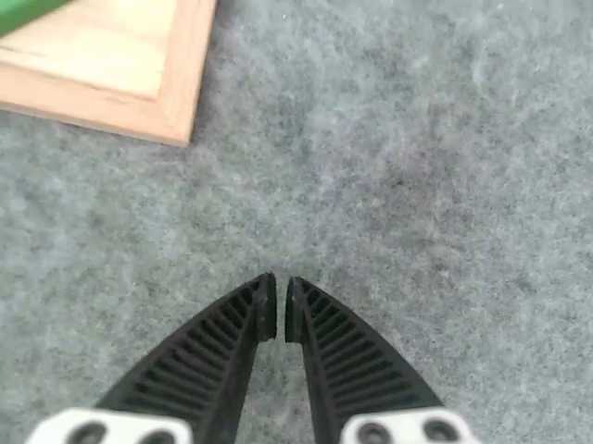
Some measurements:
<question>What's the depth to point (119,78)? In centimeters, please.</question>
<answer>I'd estimate 12.3 centimetres.</answer>
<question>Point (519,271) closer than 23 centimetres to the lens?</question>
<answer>Yes.</answer>
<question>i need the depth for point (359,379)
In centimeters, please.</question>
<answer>Around 8.7 centimetres.</answer>
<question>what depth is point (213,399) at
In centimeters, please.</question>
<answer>I'd say 8.2 centimetres.</answer>
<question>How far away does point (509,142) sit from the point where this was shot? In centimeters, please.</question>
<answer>Roughly 15.8 centimetres from the viewpoint.</answer>
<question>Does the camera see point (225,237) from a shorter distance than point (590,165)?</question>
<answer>Yes.</answer>
